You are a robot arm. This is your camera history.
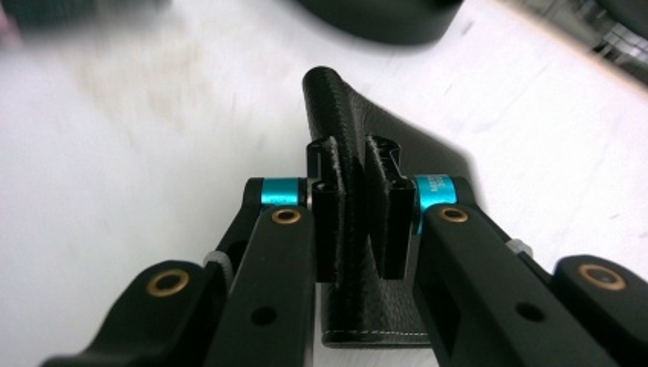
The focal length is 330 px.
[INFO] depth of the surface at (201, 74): 18.8 cm
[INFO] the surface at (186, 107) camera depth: 17.3 cm
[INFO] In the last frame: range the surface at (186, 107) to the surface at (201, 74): 2.7 cm
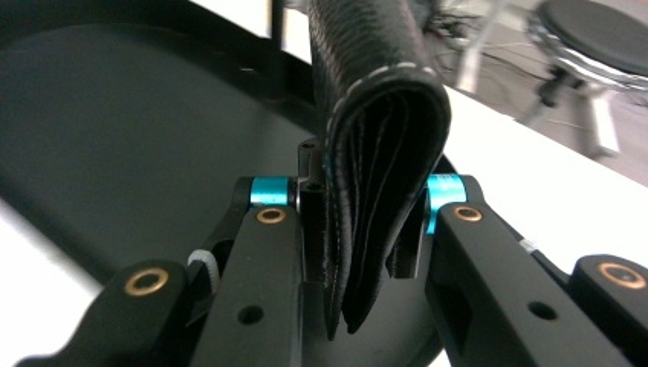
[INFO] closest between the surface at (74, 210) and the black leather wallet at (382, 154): the black leather wallet at (382, 154)
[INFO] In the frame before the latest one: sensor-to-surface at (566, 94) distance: 26.8 cm
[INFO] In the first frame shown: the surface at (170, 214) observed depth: 14.1 cm
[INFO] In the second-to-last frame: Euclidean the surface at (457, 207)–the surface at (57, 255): 14.0 cm
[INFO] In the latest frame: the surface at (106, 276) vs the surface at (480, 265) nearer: the surface at (480, 265)
